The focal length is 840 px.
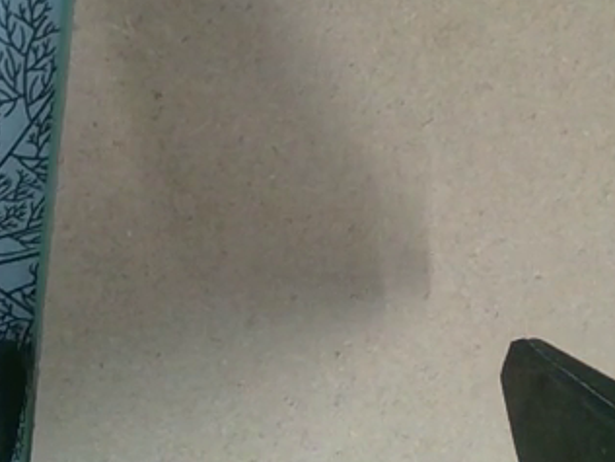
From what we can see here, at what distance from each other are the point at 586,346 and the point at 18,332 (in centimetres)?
14.9

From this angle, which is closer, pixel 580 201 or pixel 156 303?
pixel 156 303

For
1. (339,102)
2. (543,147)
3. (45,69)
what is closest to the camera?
(45,69)

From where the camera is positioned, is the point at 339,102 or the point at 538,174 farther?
the point at 538,174

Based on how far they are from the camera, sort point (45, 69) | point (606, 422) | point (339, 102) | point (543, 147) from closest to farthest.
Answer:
point (606, 422)
point (45, 69)
point (339, 102)
point (543, 147)

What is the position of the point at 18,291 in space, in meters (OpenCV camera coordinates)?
(-0.051, 0.011, 0.145)

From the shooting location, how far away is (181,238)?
0.147 meters

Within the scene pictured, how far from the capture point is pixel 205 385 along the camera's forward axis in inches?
6.43

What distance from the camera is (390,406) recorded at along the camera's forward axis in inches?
7.61

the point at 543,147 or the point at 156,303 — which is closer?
the point at 156,303

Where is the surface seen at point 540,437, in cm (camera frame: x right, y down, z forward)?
(3.6, 3.2, 13.1)

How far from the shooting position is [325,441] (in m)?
0.187

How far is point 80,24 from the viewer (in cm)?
12.3

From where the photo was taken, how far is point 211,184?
14.6 centimetres

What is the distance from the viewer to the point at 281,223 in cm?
15.7

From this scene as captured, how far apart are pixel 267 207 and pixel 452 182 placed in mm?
43

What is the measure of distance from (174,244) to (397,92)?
5.1 centimetres

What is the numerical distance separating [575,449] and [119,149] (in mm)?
82

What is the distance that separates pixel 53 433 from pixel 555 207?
121mm

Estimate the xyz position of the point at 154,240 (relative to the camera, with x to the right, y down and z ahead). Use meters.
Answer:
(-0.027, 0.002, 0.144)

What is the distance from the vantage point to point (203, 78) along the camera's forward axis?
0.137 meters

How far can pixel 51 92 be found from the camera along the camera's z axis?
0.134 m

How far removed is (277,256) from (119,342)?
3.3 centimetres
